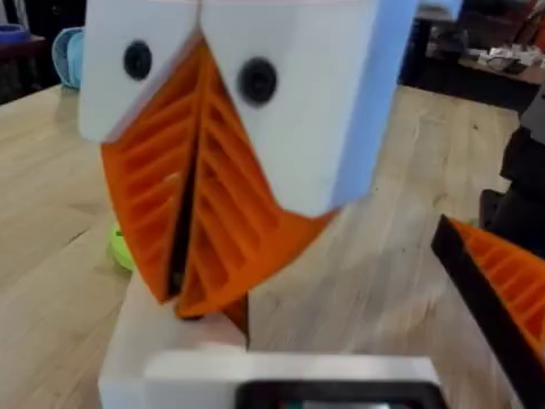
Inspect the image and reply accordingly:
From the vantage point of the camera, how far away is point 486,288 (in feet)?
0.535

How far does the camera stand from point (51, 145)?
0.537 metres

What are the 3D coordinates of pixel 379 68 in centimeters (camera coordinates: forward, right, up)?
(10.6, 2.7, 3.4)

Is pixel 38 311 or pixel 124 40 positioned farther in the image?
pixel 38 311

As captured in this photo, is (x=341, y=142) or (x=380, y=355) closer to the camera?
(x=341, y=142)

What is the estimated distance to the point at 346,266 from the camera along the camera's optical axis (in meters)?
0.419

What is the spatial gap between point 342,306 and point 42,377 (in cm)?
24.6

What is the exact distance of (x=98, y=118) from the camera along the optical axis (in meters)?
0.146

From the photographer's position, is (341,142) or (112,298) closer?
(341,142)

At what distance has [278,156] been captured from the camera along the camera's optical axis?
0.112m

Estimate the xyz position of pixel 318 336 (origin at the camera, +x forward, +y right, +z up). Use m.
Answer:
(0.344, 0.038, -0.110)

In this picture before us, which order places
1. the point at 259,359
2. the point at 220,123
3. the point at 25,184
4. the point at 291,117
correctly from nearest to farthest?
the point at 259,359 < the point at 291,117 < the point at 220,123 < the point at 25,184

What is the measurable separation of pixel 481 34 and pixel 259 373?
2019 mm

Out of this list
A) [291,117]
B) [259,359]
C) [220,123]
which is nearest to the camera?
[259,359]

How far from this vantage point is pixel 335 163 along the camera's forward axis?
0.348 ft

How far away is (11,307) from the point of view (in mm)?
324

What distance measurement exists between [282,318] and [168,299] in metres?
0.211

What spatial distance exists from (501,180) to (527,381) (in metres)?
0.539

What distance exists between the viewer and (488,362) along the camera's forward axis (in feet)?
1.138

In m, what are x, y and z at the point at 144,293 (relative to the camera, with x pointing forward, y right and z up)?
(0.162, -0.051, -0.036)

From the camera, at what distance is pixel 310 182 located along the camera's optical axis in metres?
0.110

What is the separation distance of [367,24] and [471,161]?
0.619 meters

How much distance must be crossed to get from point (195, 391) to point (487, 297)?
0.119 metres
